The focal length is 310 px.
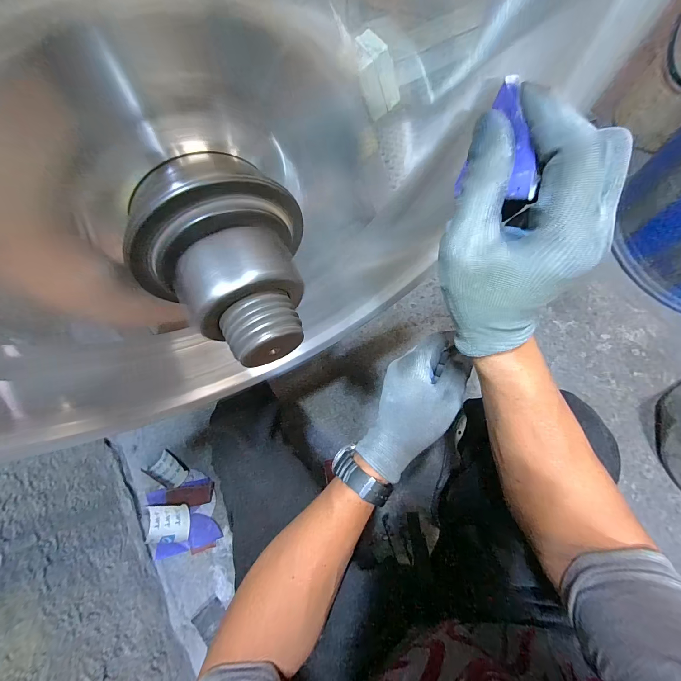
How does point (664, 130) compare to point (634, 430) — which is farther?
point (664, 130)

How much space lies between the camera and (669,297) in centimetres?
81.9

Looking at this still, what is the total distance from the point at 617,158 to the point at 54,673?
0.83m

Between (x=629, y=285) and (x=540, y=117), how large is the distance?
3.252 feet

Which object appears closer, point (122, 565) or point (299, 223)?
point (299, 223)

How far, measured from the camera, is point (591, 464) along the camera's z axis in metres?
0.26

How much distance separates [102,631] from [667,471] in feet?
3.88

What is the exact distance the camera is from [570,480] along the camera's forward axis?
0.25m

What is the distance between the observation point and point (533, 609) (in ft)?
1.11

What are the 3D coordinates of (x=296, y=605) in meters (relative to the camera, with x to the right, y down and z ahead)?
(-0.040, 0.238, 0.281)

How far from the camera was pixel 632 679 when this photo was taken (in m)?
0.19

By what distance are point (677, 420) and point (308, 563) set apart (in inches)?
36.66

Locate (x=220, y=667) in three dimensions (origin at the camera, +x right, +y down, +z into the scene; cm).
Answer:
(-10.0, 27.2, 26.0)

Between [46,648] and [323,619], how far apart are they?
0.47m

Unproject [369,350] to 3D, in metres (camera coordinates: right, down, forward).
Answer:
(0.081, 0.028, 0.865)

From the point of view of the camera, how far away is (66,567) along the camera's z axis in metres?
0.53

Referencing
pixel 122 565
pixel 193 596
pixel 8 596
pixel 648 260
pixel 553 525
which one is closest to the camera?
pixel 553 525

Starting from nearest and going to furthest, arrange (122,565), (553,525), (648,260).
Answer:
(553,525), (122,565), (648,260)

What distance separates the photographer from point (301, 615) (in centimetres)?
28.0

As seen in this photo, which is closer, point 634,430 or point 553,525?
point 553,525

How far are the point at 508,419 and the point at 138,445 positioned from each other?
2.894 feet

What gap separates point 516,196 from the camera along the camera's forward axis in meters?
0.18

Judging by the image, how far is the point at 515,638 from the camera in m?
0.31
